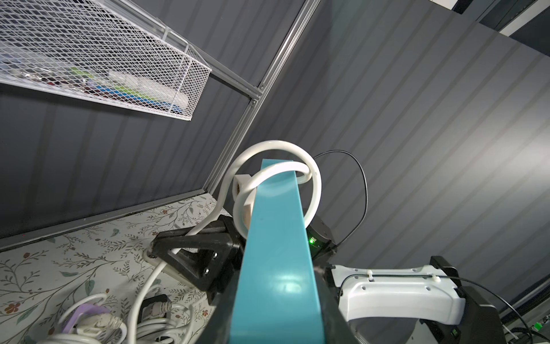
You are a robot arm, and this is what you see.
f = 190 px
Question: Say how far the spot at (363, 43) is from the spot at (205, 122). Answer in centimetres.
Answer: Around 56.5 cm, point to point.

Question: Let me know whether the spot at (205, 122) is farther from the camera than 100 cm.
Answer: Nope

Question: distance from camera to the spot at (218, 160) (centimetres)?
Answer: I'd say 83.1 cm.

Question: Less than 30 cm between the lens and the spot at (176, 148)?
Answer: Nope

